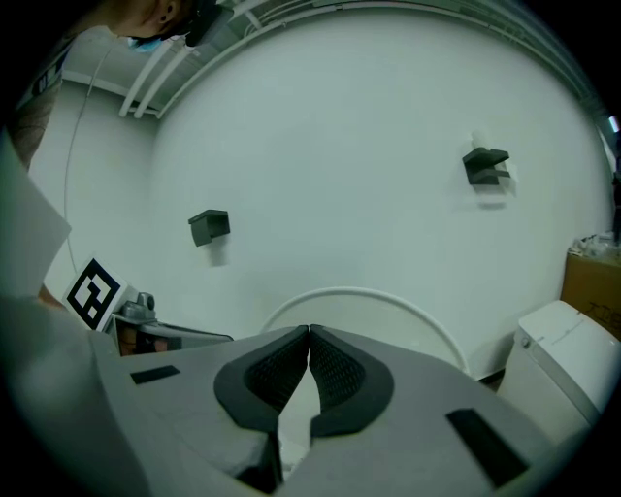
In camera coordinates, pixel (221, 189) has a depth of 0.60 meters.
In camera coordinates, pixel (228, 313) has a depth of 0.67 meters.
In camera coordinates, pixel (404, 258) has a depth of 0.43 meters.
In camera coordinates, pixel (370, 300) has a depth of 0.47 meters.
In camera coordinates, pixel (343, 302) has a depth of 0.50 meters.
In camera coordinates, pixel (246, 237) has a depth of 0.58 meters.
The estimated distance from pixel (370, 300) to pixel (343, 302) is 0.09 meters.
